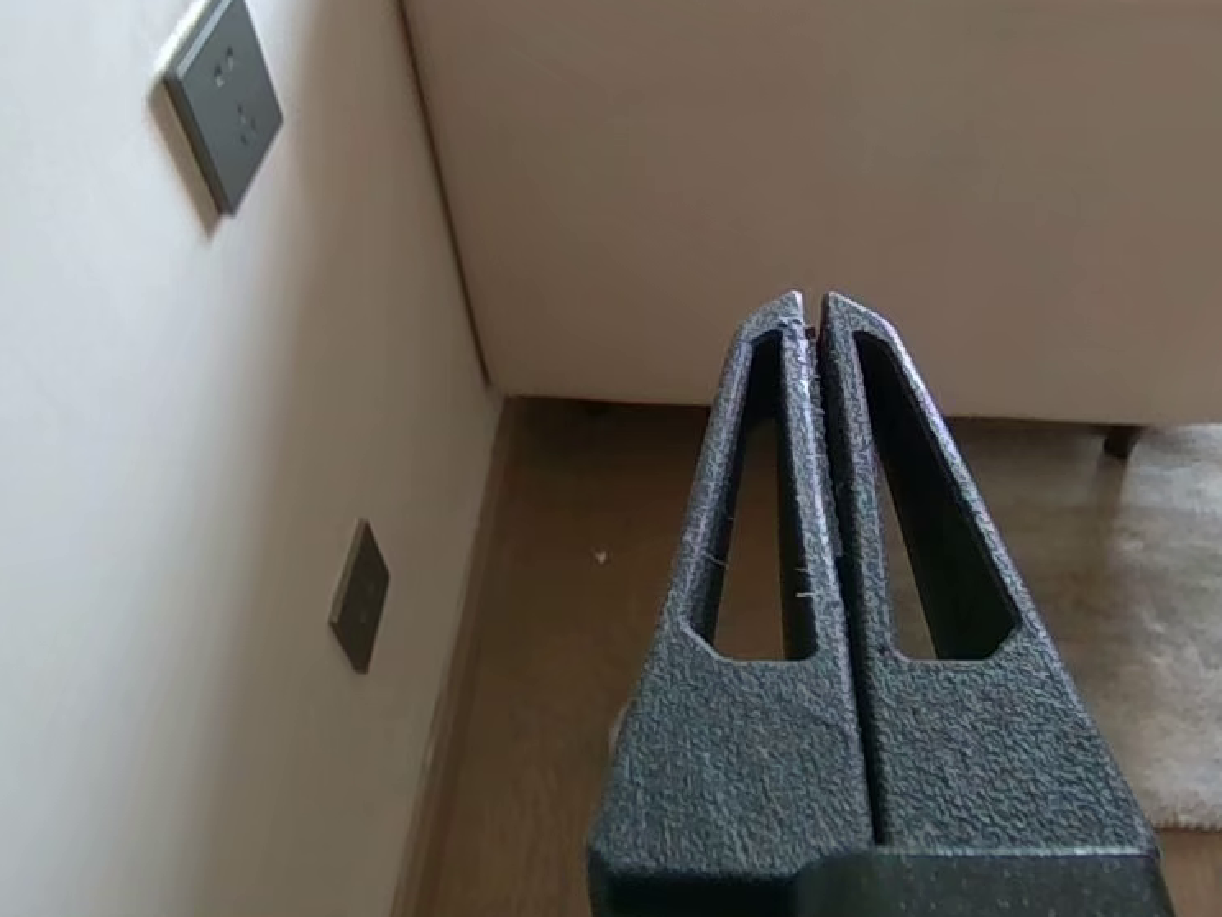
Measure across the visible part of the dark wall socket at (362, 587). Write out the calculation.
True size ~ 8.6 cm
Edge pixels: (346, 654), (375, 538)
Size in the image = sqrt((375 - 346)**2 + (654 - 538)**2) = 120 px
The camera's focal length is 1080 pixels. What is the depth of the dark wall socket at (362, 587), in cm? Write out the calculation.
Depth = focal length * true size / size in the image = 1080 * 8.6 / 120 = 77.4 cm
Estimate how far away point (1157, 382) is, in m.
1.113
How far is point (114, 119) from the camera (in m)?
0.434
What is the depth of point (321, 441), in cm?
68.1
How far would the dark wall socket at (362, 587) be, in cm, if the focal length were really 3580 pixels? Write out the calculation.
Depth = focal length * true size / size in the image = 3580 * 8.6 / 120 = 256.6 cm
